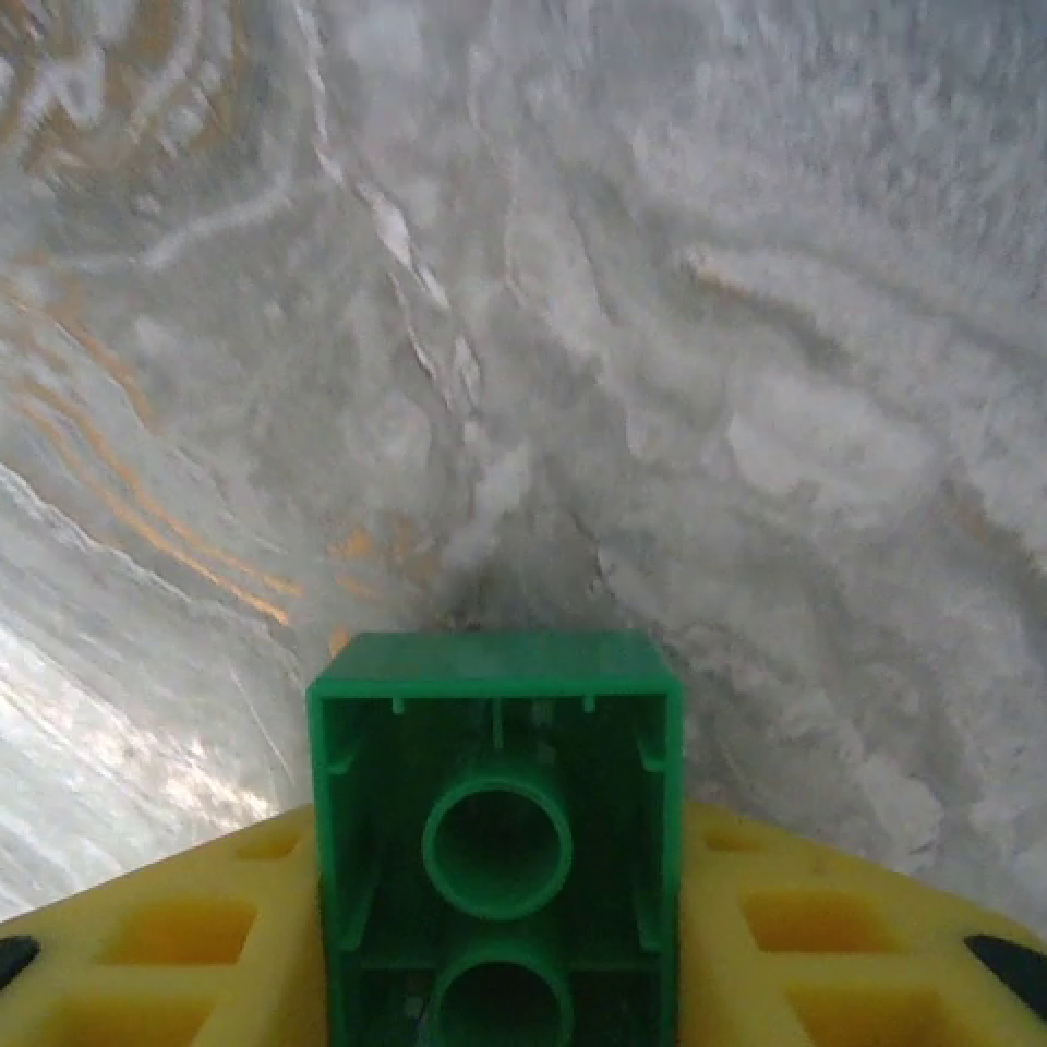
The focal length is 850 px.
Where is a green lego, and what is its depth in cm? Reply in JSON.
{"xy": [500, 768], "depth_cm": 8.0}
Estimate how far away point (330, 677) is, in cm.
7.7
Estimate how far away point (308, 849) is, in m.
0.08
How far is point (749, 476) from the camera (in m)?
0.10
